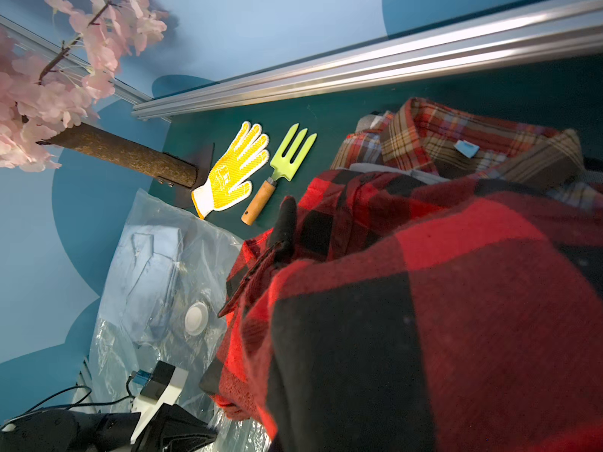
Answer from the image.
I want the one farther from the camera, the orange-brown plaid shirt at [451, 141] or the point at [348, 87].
The point at [348, 87]
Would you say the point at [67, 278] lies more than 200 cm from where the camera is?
No
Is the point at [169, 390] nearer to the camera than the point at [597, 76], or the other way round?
The point at [597, 76]
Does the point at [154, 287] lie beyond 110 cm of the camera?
No
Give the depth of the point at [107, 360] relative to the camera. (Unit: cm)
Approximately 70.0 cm
